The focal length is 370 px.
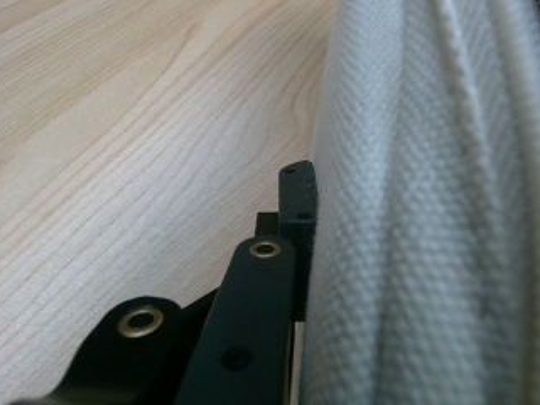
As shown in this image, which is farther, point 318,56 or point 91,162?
point 318,56

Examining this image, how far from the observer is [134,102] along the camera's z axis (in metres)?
0.17

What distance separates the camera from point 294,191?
0.312 feet

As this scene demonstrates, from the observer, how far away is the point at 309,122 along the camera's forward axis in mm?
175

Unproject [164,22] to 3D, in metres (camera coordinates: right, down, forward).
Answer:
(-0.055, -0.094, 0.193)

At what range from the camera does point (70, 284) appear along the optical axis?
0.426 feet

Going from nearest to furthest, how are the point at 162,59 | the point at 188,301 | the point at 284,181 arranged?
the point at 284,181 → the point at 188,301 → the point at 162,59

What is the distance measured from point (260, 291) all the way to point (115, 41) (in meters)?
0.17

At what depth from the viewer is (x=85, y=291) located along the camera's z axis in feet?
0.42

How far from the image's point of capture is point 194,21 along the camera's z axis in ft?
0.65

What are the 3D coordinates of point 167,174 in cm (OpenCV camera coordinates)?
(-4.2, -1.1, 15.4)

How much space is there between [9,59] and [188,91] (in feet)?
0.26

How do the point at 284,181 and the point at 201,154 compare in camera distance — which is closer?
the point at 284,181

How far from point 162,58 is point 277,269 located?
0.15 meters

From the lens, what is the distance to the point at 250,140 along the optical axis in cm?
16.6

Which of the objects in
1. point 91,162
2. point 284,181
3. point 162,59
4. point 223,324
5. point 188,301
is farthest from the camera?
point 162,59

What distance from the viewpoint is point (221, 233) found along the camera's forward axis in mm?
145

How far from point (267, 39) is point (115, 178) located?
0.11m

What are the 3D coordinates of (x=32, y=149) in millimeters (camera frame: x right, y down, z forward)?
(-95, -21, 152)

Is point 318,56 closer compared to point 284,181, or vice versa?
point 284,181

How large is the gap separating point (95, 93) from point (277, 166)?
0.09 metres

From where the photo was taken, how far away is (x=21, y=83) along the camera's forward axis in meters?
0.17

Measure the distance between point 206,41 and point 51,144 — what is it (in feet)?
0.30
